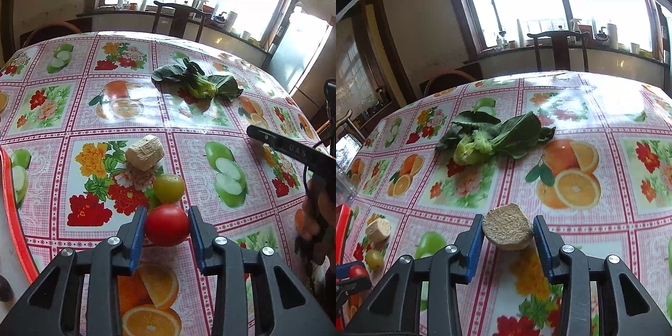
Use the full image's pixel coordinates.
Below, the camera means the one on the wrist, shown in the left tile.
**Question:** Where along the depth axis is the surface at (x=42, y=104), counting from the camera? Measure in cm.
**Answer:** 16.9 centimetres.

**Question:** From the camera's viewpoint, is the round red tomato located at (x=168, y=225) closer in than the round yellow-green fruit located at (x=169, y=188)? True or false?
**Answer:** True.

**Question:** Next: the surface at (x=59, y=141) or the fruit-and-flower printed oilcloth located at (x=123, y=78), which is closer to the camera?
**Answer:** It's the surface at (x=59, y=141).

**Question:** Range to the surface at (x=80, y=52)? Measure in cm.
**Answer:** Roughly 20.9 centimetres.

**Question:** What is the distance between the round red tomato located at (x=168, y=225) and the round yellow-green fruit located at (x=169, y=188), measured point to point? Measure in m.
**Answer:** About 0.037 metres apart.

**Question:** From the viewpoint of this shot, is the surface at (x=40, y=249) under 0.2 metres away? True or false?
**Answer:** True.

